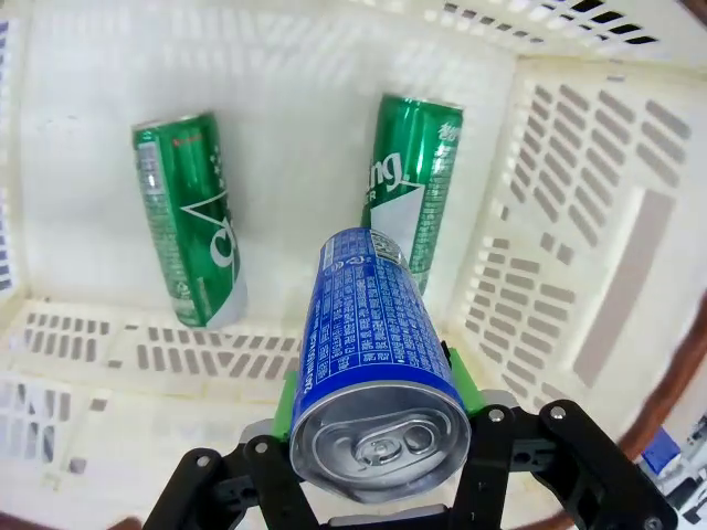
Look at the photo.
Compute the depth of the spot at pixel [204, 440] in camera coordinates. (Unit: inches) 7.6 in.
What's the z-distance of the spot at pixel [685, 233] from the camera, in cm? 12.9 cm.
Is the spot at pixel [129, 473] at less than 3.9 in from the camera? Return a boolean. False
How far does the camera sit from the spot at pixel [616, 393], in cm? 15.6 cm.
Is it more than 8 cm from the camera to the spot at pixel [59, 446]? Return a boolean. True
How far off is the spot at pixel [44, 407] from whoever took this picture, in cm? 17.3 cm.
